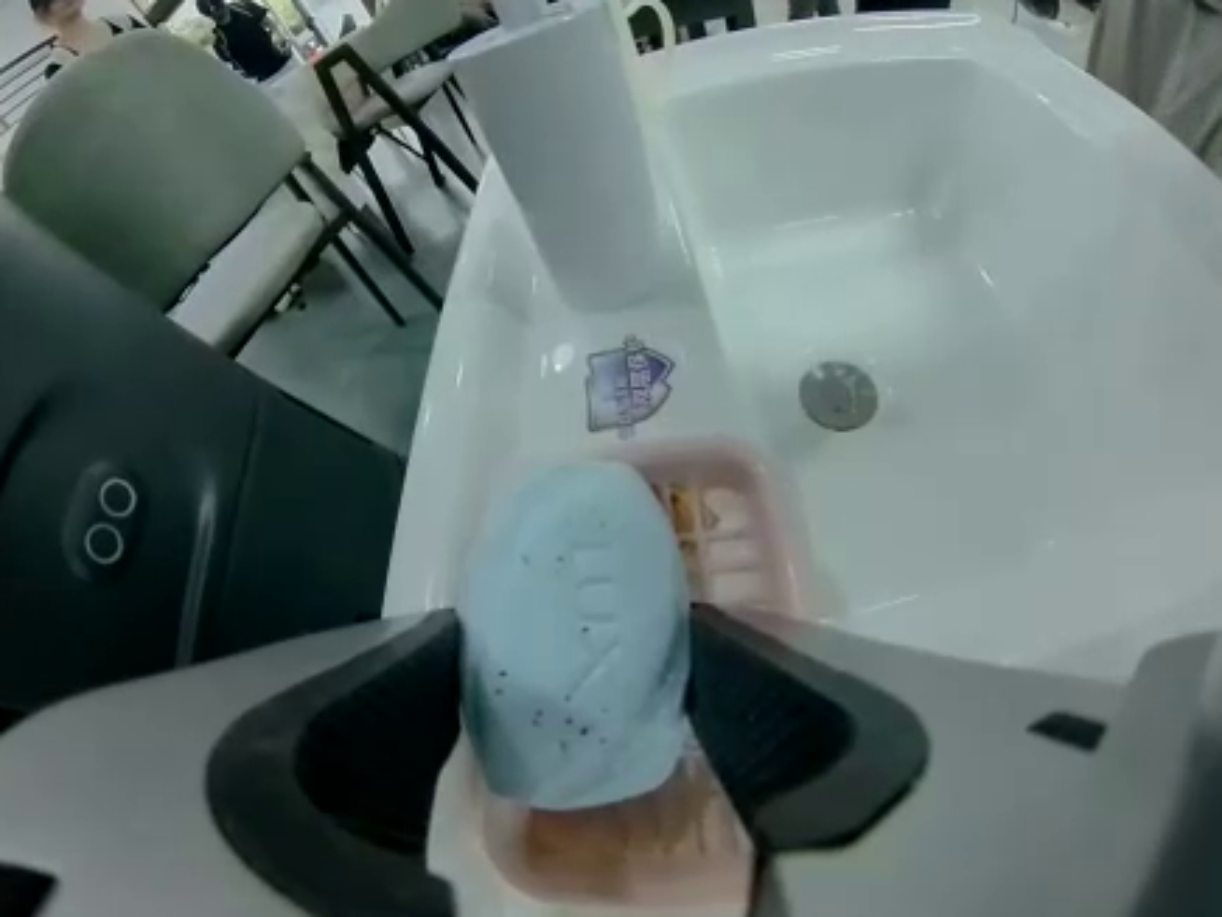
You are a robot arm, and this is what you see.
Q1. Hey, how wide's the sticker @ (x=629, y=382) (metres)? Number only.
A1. 0.032

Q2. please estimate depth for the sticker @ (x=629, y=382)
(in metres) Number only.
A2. 0.160

